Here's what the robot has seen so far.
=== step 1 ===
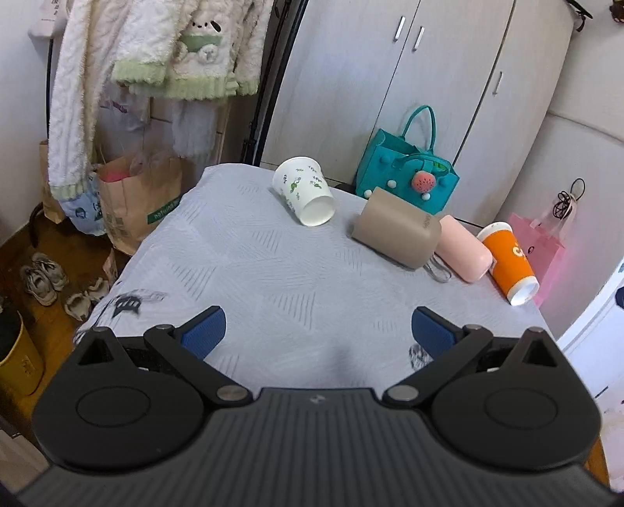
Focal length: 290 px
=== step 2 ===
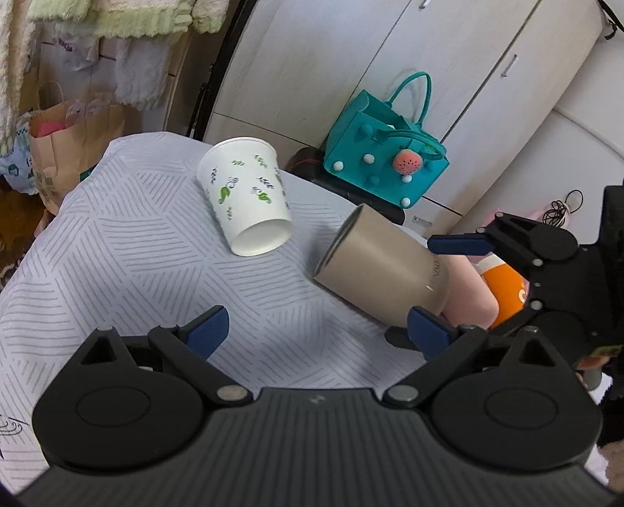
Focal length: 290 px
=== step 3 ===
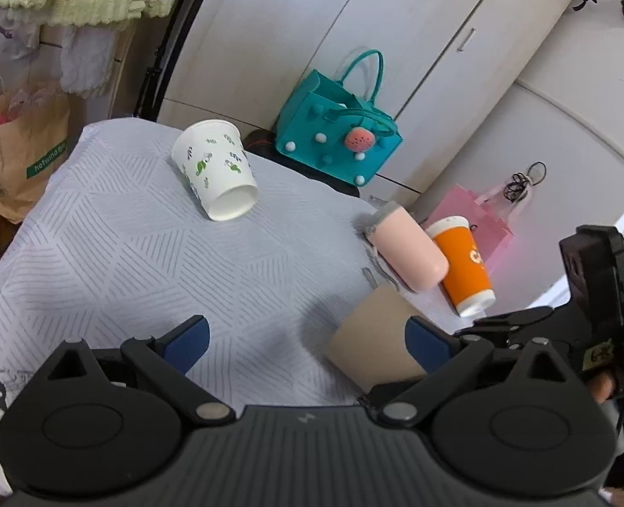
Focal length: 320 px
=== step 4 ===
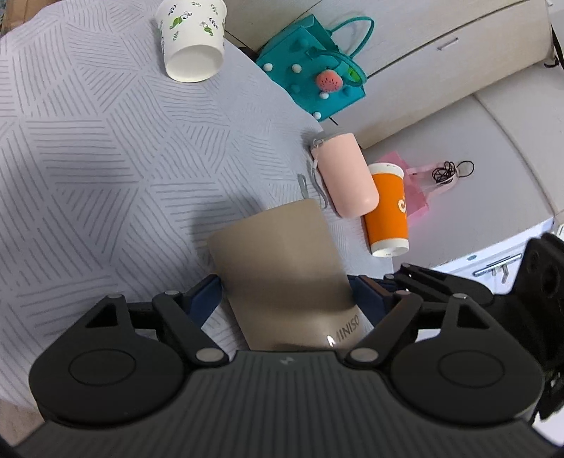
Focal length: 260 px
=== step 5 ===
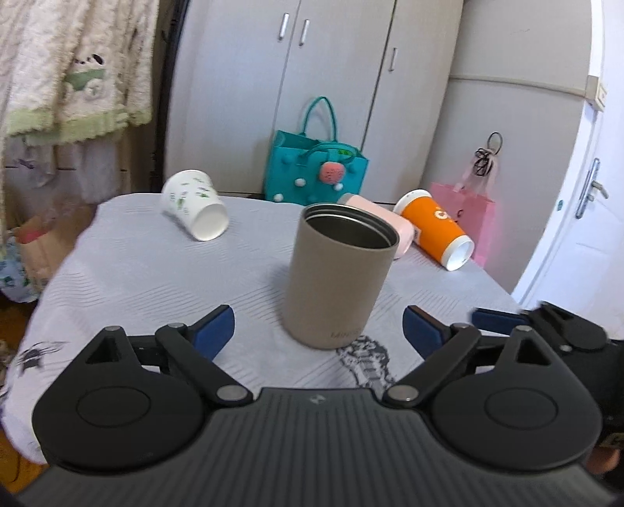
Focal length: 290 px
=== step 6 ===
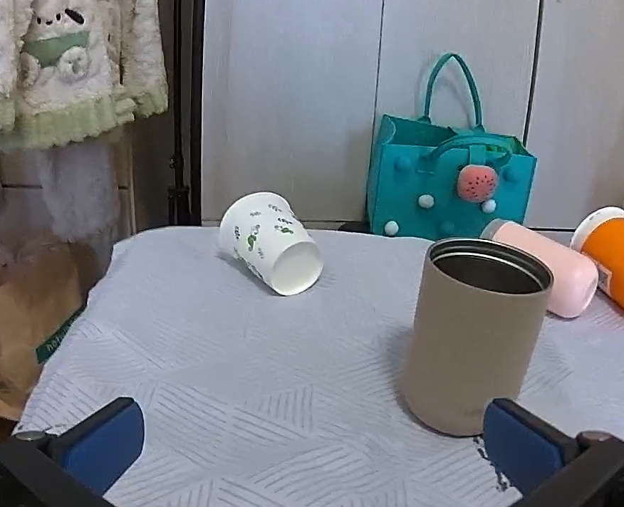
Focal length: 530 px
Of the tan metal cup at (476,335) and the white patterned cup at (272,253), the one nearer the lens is the tan metal cup.
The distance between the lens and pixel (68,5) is 61.8 centimeters.
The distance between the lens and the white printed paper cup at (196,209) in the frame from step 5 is 30.9 centimeters.
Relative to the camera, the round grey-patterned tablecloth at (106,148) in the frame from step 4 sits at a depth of 13.3 centimeters.
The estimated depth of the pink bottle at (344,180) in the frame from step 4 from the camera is 31.6 centimeters.
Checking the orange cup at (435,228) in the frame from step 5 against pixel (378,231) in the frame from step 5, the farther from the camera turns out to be the orange cup at (435,228) in the frame from step 5.
